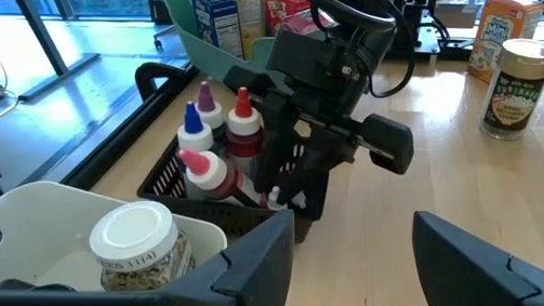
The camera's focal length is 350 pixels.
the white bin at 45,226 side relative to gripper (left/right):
Left.
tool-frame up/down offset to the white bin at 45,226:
0.09 m down.
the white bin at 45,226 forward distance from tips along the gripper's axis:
0.16 m.
